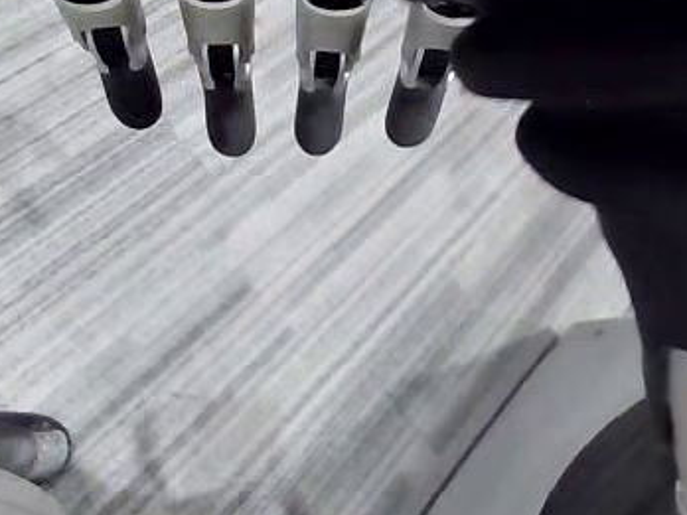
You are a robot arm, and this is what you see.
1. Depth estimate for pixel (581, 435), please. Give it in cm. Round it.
59 centimeters or so.
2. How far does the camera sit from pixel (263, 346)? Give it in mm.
643 millimeters, roughly.
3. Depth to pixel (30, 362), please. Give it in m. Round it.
Somewhere near 0.55 meters.
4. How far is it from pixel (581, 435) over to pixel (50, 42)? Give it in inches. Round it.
Just about 26 inches.
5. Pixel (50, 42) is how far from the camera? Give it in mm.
The depth is 596 millimeters.
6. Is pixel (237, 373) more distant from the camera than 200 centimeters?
no
